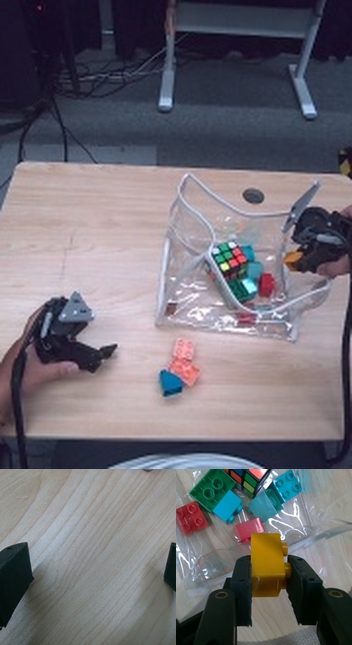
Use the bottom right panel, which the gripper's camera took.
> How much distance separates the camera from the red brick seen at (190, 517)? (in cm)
About 18.7 centimeters
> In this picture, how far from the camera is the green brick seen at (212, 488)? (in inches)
About 7.5 inches
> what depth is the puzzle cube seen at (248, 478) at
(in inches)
About 6.6 inches
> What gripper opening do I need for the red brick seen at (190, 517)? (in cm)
About 3.1 centimeters
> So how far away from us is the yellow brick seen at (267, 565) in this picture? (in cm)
About 9.6 centimeters
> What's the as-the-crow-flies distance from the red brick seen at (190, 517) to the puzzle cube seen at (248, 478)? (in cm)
About 8.1 centimeters
